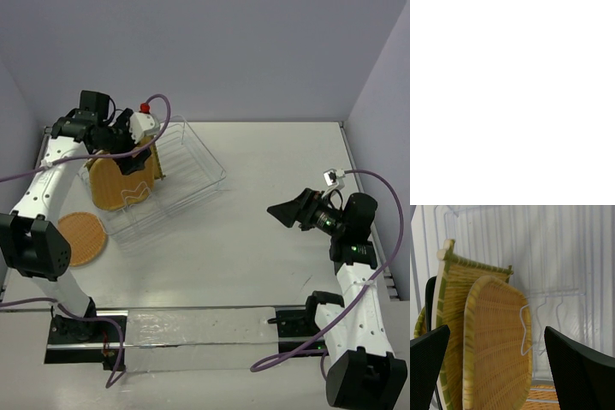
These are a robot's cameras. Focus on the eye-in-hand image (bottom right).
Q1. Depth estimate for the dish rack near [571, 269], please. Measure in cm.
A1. around 33.2 centimeters

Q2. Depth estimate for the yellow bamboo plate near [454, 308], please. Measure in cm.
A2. around 16.4 centimeters

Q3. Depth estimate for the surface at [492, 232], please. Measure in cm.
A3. around 34.9 centimeters

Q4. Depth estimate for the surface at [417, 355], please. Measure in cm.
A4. around 9.4 centimeters

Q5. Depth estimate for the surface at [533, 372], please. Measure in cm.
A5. around 37.3 centimeters

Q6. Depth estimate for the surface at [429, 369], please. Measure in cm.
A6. around 10.7 centimeters

